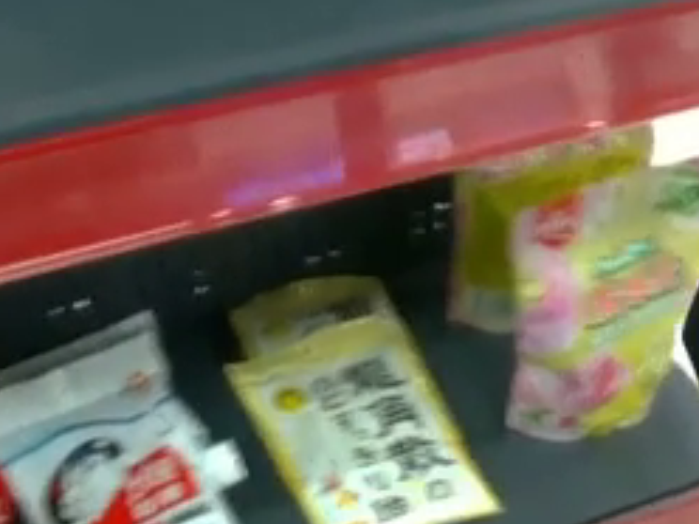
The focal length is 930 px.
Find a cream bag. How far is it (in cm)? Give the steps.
Position in the image: (350, 438)
Opposite edges: (282, 479), (445, 400)
Size in the image = √((445 − 282)² + (479 − 400)²) = 181 px
Physical size ≈ 13.7 cm
Distance = focal length × physical size / size in the image = 930 × 13.7 / 181 = 70.4 cm
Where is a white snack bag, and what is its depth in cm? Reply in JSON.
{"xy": [116, 505], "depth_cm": 62.1}
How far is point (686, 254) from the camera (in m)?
0.622
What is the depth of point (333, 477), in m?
0.648
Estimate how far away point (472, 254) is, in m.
0.713
